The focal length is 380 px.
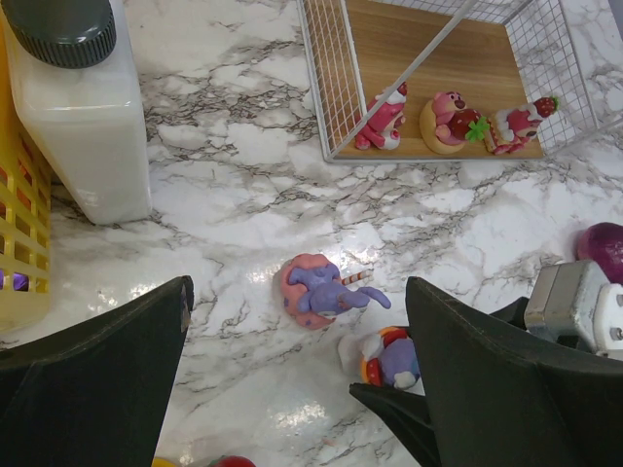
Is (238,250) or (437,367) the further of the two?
(238,250)

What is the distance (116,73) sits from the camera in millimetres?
157

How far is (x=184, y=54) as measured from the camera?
1.137 ft

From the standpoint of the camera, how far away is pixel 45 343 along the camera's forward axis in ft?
0.278

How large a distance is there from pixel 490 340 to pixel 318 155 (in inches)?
12.17

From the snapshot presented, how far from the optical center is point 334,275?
0.322 m

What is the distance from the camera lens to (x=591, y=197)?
509 mm

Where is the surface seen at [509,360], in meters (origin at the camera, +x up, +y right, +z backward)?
(-0.023, 0.037, -0.071)

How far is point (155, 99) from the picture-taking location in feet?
1.075

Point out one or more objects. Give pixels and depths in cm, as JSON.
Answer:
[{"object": "white jug", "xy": [78, 107], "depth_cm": 15.2}]

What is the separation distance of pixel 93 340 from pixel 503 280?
425mm

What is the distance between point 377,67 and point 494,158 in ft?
0.571

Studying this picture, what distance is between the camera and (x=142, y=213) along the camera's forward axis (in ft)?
0.945

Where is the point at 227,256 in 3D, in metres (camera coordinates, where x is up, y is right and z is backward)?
(-0.015, -0.073, -0.320)

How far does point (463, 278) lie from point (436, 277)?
0.115ft

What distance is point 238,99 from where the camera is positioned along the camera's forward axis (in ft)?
1.168

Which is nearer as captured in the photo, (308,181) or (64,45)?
(64,45)

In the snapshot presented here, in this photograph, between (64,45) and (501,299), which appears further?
(501,299)
